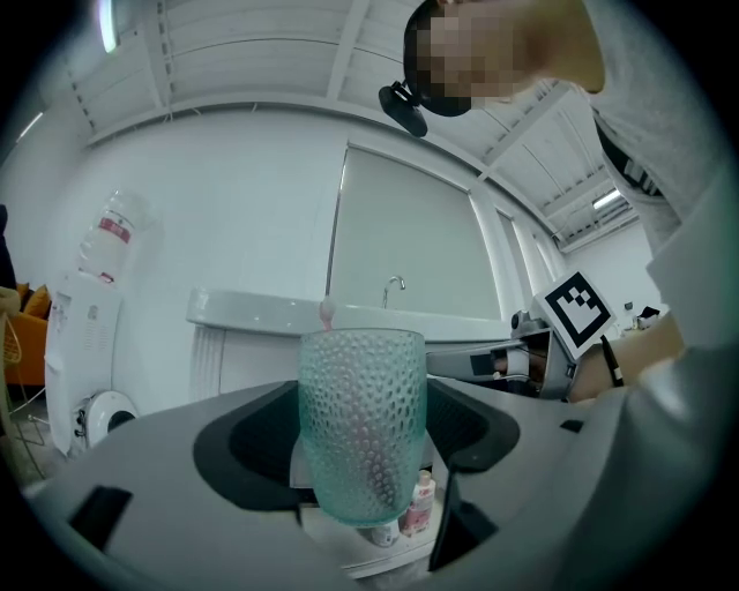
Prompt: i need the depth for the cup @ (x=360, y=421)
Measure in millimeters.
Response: The cup @ (x=360, y=421) sits about 59 mm away.

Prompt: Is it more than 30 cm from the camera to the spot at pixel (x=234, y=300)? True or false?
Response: False

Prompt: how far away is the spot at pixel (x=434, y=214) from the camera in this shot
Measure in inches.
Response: Estimated at 55.2 in.

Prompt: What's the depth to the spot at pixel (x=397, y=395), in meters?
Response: About 0.065 m.

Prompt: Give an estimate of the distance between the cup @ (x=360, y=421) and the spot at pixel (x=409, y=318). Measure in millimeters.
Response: ~225 mm

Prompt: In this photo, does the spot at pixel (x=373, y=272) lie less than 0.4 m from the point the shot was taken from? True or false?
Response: False

